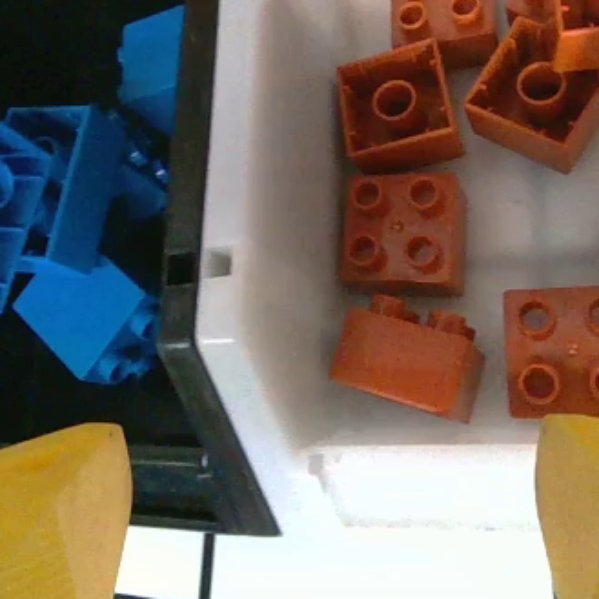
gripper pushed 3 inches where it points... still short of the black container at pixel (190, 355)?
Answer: Nope
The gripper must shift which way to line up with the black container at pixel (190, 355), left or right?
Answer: Going by the photo, left.
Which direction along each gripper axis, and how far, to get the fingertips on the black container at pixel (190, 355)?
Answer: You'd move 1.1 inches left, 1.0 inches down and 2.0 inches forward.
